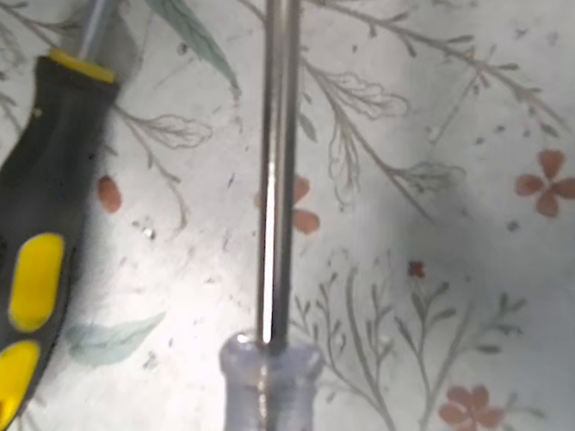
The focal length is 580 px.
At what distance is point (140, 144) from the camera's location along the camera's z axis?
0.13m

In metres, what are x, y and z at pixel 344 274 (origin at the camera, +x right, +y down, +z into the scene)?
(0.012, 0.012, 0.131)

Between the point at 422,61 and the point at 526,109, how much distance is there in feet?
0.08

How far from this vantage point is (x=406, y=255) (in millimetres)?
128

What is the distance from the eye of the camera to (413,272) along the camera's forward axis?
0.422ft

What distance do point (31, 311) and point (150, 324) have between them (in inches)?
1.11

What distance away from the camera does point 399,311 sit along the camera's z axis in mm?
131

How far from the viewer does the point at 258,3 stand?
0.12 metres

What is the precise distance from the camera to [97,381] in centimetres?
14.4

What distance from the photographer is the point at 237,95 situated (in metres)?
0.13

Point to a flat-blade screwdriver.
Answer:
(268, 419)

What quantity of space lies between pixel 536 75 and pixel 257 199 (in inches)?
2.48

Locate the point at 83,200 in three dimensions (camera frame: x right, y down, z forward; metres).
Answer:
(-0.045, -0.003, 0.126)

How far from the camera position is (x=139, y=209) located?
13.4 centimetres

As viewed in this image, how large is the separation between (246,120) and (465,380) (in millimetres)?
72
